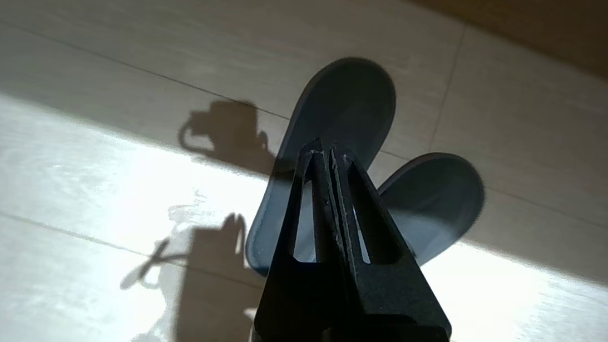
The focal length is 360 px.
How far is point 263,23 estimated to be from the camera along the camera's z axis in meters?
0.41

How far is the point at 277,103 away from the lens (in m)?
0.42

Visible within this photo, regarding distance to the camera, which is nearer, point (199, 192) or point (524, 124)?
point (199, 192)

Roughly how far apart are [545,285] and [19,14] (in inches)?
27.55

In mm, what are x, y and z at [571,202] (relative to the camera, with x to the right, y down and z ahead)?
(350, 41, 471)

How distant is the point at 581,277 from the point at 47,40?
0.71m

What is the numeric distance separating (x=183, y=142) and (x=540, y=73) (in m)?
0.46

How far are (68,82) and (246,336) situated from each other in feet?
1.12

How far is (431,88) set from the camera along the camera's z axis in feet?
1.46

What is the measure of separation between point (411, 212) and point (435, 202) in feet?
0.11

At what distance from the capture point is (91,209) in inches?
15.13

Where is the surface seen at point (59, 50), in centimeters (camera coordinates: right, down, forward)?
(-26.6, -13.1, 38.0)

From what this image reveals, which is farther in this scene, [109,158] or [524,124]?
[524,124]

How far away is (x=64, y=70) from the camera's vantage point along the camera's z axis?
1.249ft

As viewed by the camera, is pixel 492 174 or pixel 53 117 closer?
pixel 53 117

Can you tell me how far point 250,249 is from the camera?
40.0cm

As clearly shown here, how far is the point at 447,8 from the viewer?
0.45 meters

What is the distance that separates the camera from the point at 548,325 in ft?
1.53

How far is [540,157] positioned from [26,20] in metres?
0.63

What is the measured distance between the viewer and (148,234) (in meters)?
0.39

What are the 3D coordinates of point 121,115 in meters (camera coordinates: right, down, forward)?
(-0.201, -0.062, 0.390)
